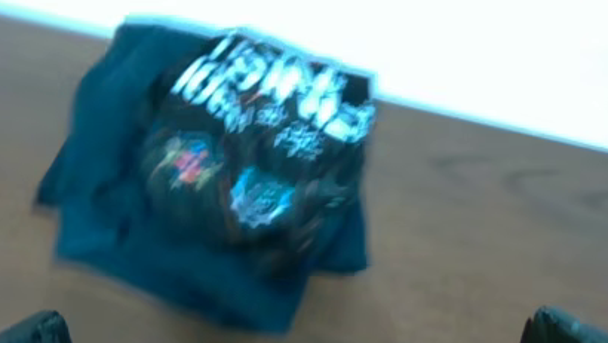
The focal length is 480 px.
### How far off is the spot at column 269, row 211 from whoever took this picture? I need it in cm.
39.3 cm

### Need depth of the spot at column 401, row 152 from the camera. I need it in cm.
59.8 cm

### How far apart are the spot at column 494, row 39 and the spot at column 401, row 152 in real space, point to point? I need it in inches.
6.8 in

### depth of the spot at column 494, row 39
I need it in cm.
56.7 cm

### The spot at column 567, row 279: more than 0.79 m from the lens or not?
no

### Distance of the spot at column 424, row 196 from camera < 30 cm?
no

